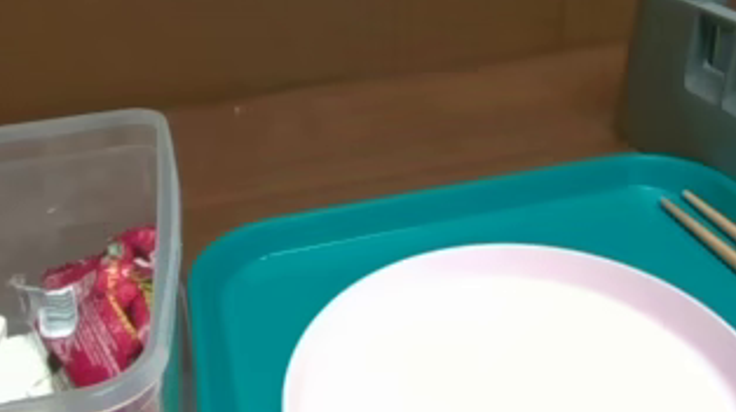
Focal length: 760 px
**Question:** Going by depth from the camera, is the spot at (498,141) the nearer one relative to the spot at (573,218)? Yes or no?
**Answer:** no

**Question:** Going by depth from the camera, is the spot at (15,24) the nearer one relative to the spot at (671,115)? Yes or no?
**Answer:** no

**Question:** please estimate depth for the spot at (270,115)
**Answer:** 57.3 cm

**Question:** At what distance from the camera does the spot at (401,134) appear?
**Answer:** 53.6 cm

**Question:** camera to the spot at (237,134) distance pls
**Answer:** 54.9 cm

